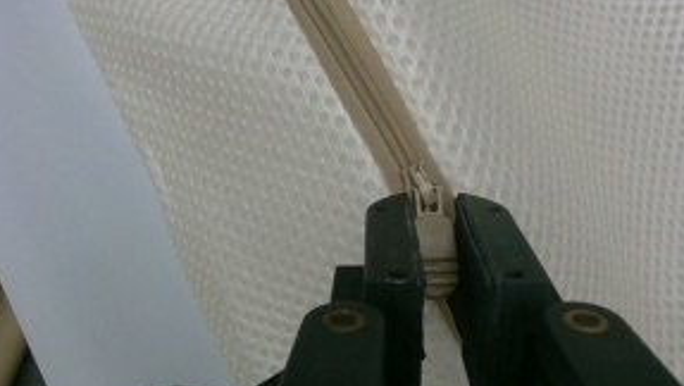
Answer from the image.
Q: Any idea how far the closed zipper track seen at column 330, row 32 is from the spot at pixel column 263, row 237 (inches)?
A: 1.8
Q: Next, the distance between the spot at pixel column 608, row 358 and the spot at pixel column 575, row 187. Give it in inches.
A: 3.2
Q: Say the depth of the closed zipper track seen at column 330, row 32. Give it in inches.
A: 4.0
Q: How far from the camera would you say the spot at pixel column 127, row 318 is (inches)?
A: 6.5
